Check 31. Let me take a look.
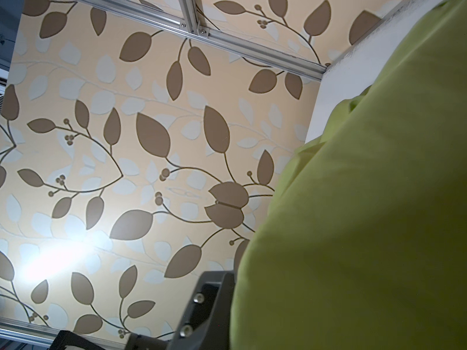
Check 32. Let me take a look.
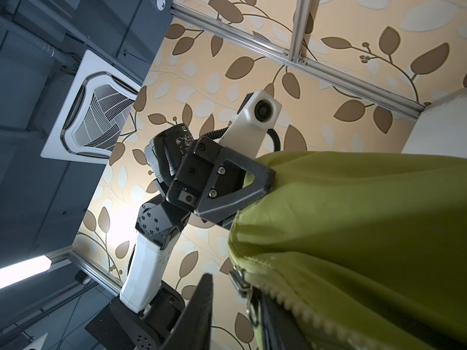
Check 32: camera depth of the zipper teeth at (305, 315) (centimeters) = 6.7
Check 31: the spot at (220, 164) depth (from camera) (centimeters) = 65.9
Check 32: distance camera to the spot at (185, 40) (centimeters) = 78.0
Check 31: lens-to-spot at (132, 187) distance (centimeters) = 65.4
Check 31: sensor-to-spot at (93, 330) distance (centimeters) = 69.0
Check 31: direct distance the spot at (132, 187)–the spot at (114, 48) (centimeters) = 41.5
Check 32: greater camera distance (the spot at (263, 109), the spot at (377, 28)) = spot at (377, 28)
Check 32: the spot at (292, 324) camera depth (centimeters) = 6.3
